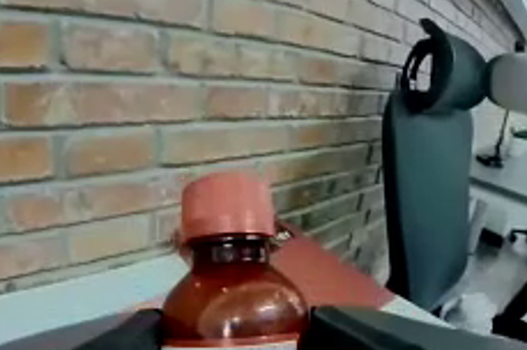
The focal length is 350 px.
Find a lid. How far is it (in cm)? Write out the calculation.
Position in the image: (219, 203)
Edge pixels: (182, 208), (269, 200)
Size in the image = sqrt((269 - 182)^2 + (208 - 200)^2) = 87 px
Actual size: about 2.5 cm
Distance = focal length * actual size / size in the image = 350 * 2.5 / 87 = 10.1 cm
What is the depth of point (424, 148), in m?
0.55
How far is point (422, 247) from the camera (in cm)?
54.1
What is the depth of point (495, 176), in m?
1.03
